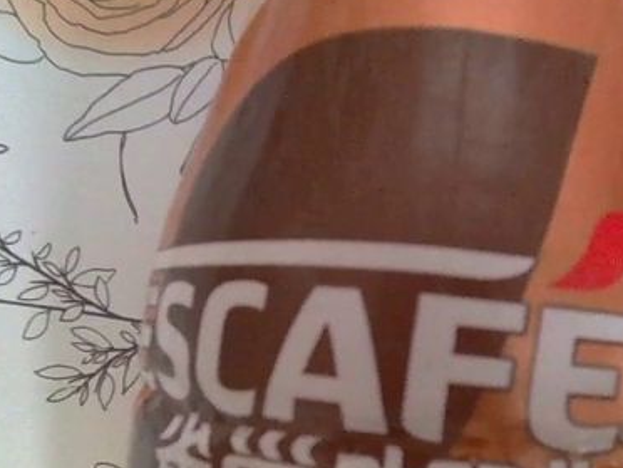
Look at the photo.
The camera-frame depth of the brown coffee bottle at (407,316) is 4.8 cm.
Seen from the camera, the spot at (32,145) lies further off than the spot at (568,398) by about 5.4 cm.
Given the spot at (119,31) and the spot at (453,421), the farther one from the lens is the spot at (119,31).
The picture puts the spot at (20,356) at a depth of 9.9 cm.
